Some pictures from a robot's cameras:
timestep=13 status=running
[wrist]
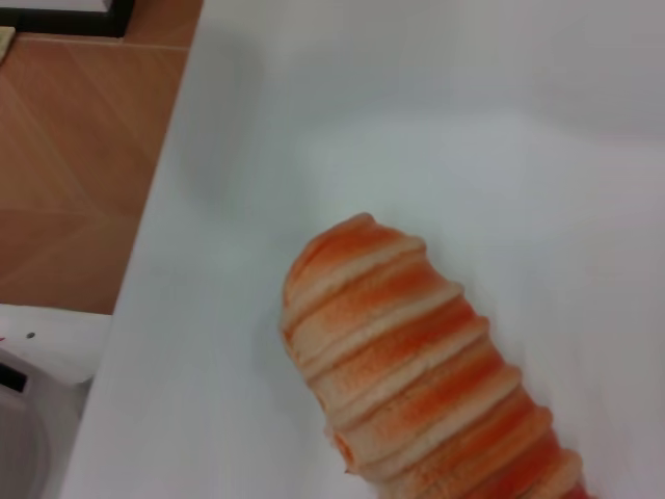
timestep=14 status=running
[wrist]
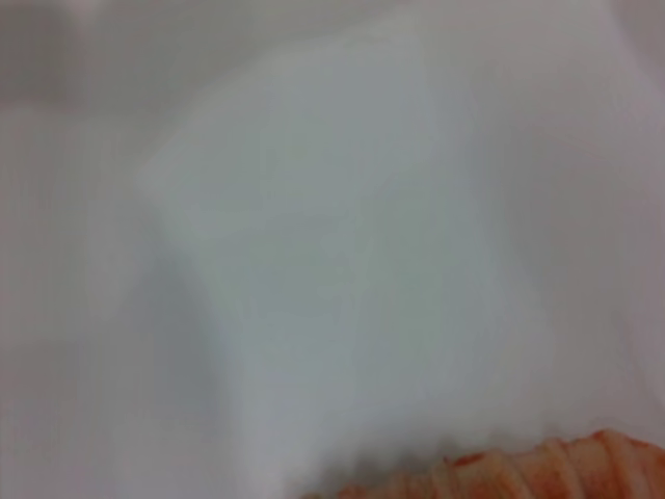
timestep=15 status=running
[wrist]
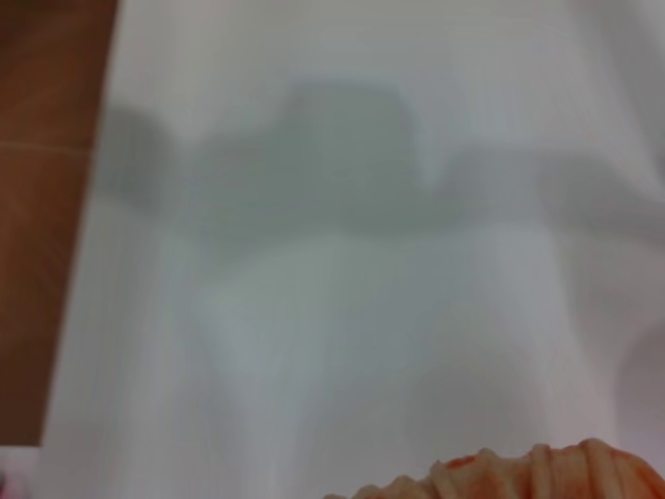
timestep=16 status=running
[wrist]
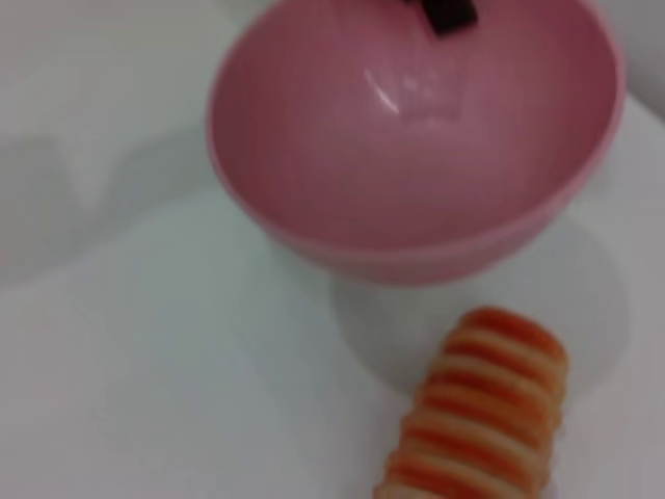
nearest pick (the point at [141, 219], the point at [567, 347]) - The point at [567, 347].
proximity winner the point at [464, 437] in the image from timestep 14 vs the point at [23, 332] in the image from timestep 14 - The point at [464, 437] in the image from timestep 14.
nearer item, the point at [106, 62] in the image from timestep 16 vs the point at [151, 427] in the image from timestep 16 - The point at [151, 427] in the image from timestep 16.
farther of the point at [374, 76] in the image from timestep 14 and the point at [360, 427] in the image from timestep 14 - The point at [374, 76] in the image from timestep 14.
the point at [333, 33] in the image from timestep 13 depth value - 30.8 centimeters.
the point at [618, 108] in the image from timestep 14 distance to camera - 25.3 centimeters.
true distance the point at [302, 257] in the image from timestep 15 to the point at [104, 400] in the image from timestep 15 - 12.6 centimeters.
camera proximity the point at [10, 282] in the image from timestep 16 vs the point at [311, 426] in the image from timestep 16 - The point at [311, 426] in the image from timestep 16.
